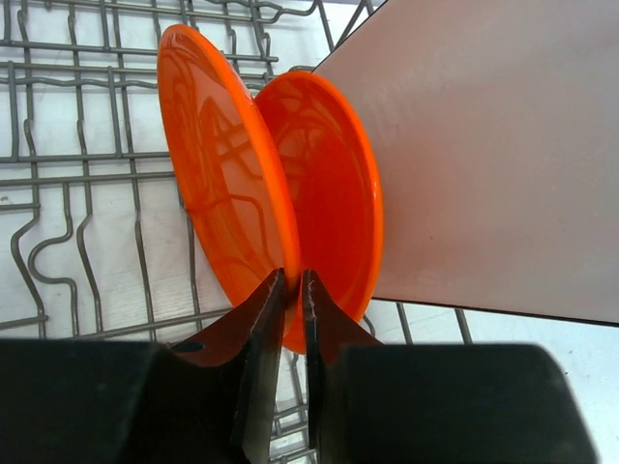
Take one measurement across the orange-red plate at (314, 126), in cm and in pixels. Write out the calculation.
Actual span: about 11.5 cm
Edges: (299, 71), (364, 310)
Span in the image = sqrt((364 - 299)^2 + (310 - 71)^2) = 248 px
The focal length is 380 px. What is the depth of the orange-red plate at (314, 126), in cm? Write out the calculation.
Distance = focal length * actual span / span in the image = 380 * 11.5 / 248 = 17.6 cm
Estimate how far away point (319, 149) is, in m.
0.180
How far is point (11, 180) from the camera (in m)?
0.230
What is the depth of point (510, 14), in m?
0.140
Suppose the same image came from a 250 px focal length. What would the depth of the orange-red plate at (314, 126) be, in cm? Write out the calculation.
Distance = focal length * actual span / span in the image = 250 * 11.5 / 248 = 11.6 cm
